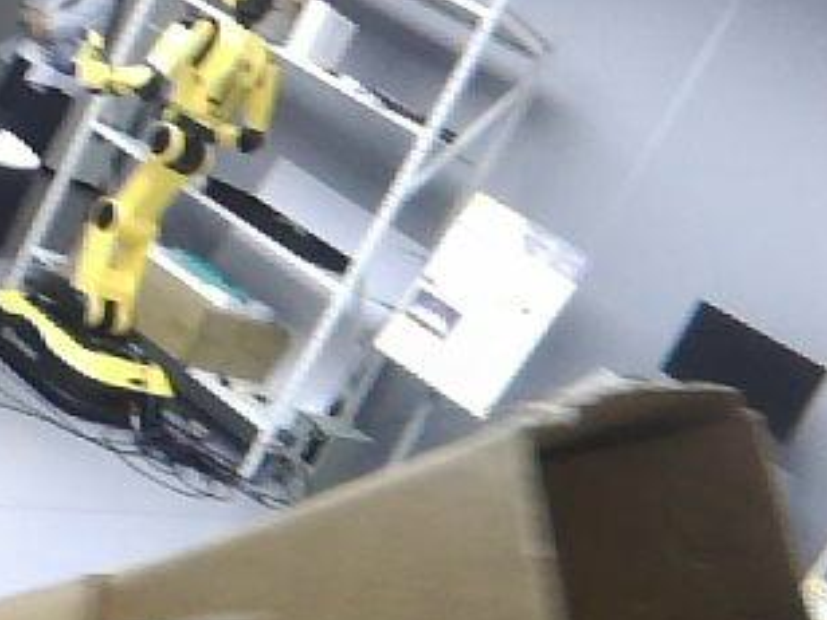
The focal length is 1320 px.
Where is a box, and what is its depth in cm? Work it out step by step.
Position in the image: (224, 334)
Endpoints: (140, 288), (273, 364)
Size in pixels = sqrt((273 - 140)^2 + (364 - 288)^2) = 153 px
Actual size ≈ 59.5 cm
Depth = focal length * actual size / size in pixels = 1320 * 59.5 / 153 = 513.3 cm
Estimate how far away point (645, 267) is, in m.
4.420
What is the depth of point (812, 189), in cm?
419.4
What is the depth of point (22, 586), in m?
3.050
